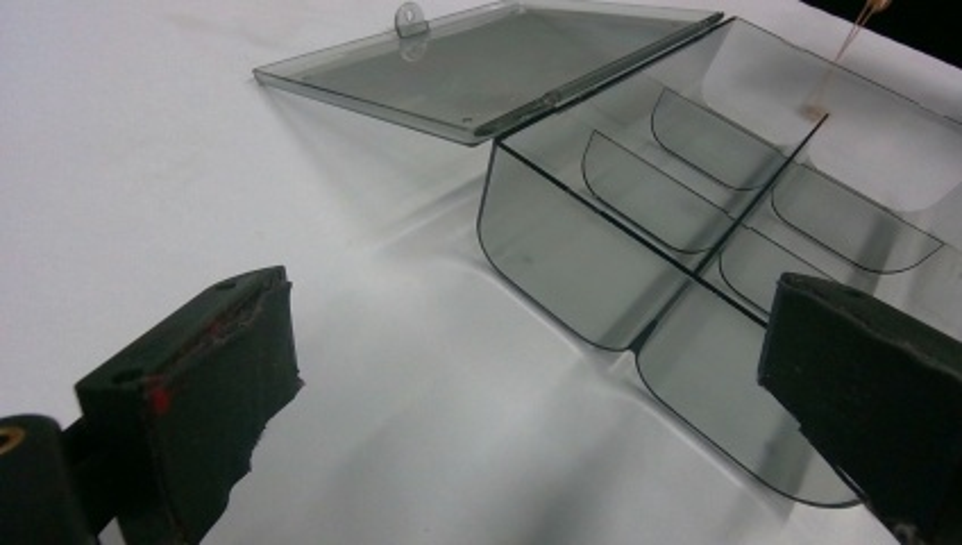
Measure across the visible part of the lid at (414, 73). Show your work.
True size ≈ 15.1 cm
Opposite edges: (257, 77), (631, 69)
Apparent size = √((631 - 257)² + (77 - 69)²) = 374 px
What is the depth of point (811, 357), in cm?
7.4
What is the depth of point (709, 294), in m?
0.11
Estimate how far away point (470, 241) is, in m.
0.17
